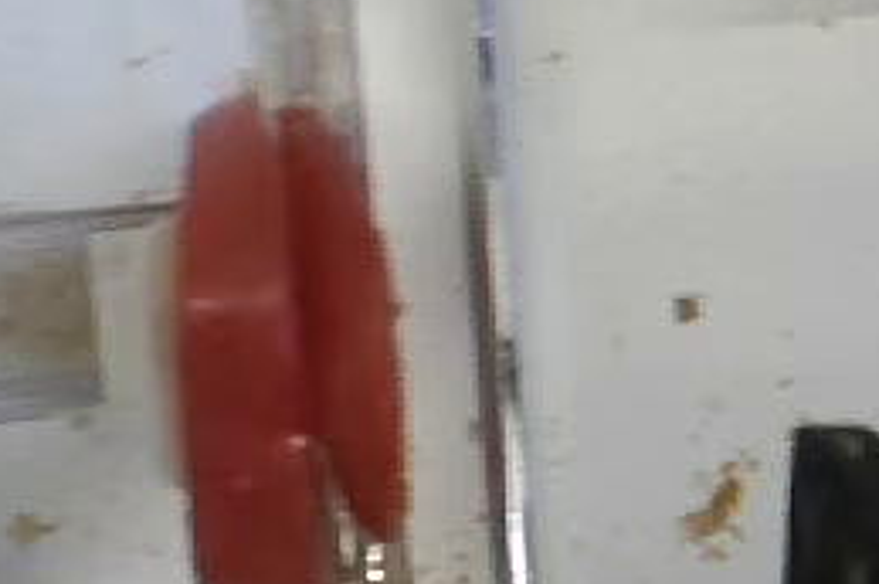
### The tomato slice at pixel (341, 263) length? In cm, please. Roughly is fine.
About 6 cm

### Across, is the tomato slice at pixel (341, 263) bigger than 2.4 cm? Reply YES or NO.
NO

